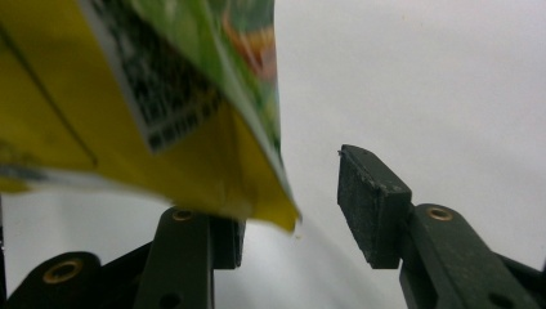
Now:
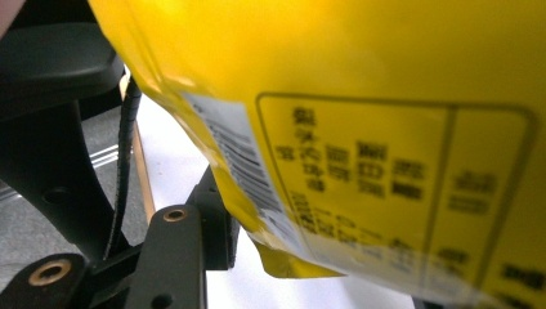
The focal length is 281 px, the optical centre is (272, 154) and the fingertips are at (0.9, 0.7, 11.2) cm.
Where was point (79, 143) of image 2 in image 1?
out of view
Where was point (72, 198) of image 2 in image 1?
out of view
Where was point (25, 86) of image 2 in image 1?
out of view
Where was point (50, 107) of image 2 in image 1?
out of view
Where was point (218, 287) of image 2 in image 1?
out of view
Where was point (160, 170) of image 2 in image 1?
[16, 231]
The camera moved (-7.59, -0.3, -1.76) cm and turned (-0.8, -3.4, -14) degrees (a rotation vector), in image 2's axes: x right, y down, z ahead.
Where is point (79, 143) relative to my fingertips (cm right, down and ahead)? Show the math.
In image 1: out of view, so can't triangulate
Depth ≈ 24.1 cm
Right of the camera ≈ -16.8 cm
Down from the camera ≈ -0.9 cm
Offset = (right, down, depth) − fingertips = (-16.8, -0.9, 24.1) − (0.9, 0.7, 11.2) = (-17.7, -1.6, 12.9) cm
Between the fingers? no
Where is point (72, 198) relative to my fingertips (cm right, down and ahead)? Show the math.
In image 1: out of view, so can't triangulate
Depth ≈ 26.9 cm
Right of the camera ≈ -19.3 cm
Down from the camera ≈ 4.3 cm
Offset = (right, down, depth) − fingertips = (-19.3, 4.3, 26.9) − (0.9, 0.7, 11.2) = (-20.2, 3.6, 15.7) cm
Between the fingers? no
